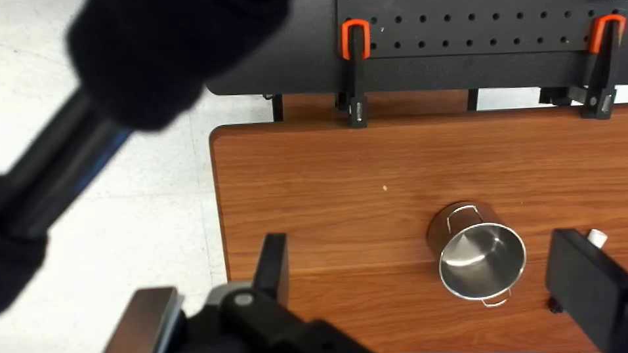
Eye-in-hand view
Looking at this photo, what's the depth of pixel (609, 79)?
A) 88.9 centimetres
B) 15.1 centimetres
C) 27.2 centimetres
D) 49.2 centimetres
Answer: D
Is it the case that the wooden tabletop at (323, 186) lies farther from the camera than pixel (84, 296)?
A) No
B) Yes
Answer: A
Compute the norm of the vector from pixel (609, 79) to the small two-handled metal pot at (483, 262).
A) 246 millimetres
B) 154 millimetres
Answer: A
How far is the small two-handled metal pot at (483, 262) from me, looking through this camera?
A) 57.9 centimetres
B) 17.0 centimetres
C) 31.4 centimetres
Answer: A
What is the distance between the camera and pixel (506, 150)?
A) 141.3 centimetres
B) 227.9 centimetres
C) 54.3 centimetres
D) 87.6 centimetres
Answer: C
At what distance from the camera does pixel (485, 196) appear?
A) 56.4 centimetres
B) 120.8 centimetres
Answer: A
